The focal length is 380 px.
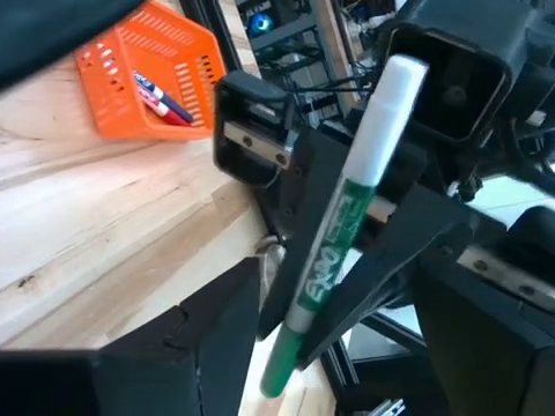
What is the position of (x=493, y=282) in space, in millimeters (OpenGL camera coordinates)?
(93, -32, -154)

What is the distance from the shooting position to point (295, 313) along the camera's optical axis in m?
0.115

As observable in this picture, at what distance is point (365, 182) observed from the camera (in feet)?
0.305

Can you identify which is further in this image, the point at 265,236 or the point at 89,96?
the point at 265,236

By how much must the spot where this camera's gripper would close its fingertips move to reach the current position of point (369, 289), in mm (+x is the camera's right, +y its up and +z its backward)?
(13, -7, -16)

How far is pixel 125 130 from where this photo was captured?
293mm

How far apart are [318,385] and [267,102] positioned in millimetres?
501

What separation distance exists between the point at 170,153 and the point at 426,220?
0.298 metres

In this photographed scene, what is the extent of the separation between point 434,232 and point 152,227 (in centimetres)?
25.8

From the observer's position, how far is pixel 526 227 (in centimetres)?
14.0

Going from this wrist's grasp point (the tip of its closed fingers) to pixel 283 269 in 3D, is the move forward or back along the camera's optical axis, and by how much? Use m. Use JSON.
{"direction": "forward", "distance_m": 0.024}

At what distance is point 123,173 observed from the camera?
317mm

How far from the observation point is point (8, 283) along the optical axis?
0.720 feet

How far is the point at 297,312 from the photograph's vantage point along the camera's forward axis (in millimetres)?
115

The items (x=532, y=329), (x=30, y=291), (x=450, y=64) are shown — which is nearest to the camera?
(x=532, y=329)

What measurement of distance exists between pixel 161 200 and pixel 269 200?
0.624 ft

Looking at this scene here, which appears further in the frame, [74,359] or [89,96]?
[89,96]

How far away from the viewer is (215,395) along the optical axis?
0.226ft

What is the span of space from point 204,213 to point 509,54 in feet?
1.077

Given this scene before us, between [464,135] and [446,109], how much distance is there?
15 mm

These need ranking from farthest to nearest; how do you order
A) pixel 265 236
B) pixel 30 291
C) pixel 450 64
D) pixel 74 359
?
pixel 265 236, pixel 30 291, pixel 450 64, pixel 74 359

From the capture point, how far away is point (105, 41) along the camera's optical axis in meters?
0.277

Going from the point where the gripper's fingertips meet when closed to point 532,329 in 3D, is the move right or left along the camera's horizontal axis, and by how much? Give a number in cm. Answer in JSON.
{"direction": "right", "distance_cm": 2.6}

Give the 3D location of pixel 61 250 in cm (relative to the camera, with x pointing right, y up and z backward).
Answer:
(-14.0, -2.8, -25.3)

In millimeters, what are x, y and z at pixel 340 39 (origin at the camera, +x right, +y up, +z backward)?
(285, 757, -1671)

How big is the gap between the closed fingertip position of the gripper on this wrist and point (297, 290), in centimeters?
1.4

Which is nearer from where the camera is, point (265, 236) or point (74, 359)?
point (74, 359)
